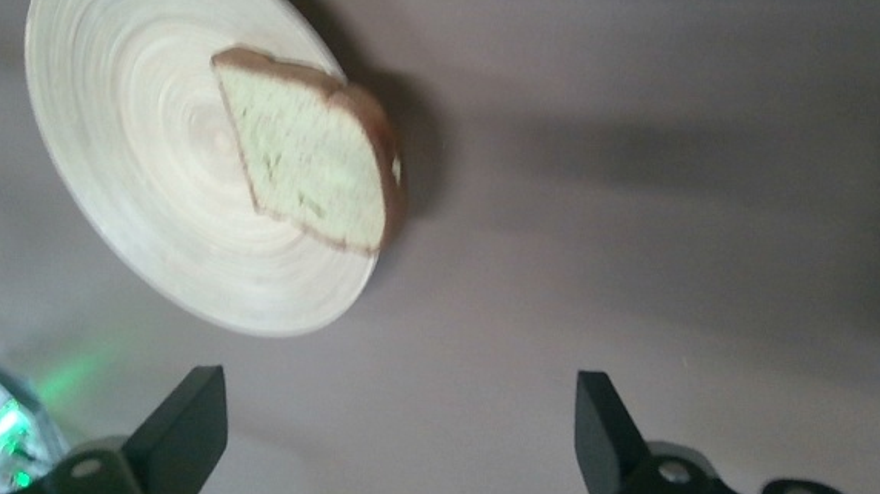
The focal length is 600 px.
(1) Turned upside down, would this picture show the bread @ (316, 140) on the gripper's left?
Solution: No
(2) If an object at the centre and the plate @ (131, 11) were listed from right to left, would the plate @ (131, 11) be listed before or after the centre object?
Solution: After
